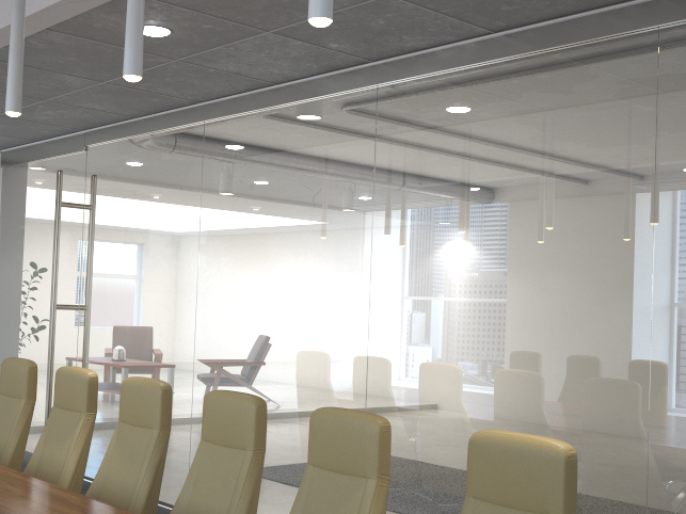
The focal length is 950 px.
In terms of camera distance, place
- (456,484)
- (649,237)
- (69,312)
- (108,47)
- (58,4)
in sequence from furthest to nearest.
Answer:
1. (69,312)
2. (108,47)
3. (456,484)
4. (58,4)
5. (649,237)

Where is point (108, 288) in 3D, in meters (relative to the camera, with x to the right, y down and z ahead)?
(-2.23, 0.30, 8.85)

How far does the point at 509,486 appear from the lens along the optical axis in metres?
3.42

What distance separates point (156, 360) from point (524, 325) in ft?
12.6

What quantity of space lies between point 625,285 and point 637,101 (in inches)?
37.8

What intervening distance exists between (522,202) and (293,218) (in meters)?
2.00

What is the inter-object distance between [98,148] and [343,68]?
3476 millimetres

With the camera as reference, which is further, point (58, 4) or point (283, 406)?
point (283, 406)

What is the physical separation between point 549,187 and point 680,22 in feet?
3.53

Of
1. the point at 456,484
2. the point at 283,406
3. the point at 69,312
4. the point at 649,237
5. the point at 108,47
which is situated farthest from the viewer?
the point at 69,312

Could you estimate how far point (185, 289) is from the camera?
7931 millimetres

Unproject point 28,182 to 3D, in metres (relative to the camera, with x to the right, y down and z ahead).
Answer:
(-3.47, -0.82, 10.23)

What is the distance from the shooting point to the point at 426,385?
5.97m

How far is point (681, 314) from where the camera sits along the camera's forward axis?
4.83 meters

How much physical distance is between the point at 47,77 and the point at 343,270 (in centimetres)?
273

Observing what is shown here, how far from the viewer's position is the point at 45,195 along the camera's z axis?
9914mm

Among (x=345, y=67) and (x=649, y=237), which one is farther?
(x=345, y=67)

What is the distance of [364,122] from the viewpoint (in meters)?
6.52

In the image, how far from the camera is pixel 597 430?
16.7 ft

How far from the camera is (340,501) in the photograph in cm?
389

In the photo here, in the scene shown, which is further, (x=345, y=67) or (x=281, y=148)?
(x=281, y=148)

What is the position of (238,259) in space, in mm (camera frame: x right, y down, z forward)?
(-826, 21, 7431)

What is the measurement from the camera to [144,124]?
851 centimetres
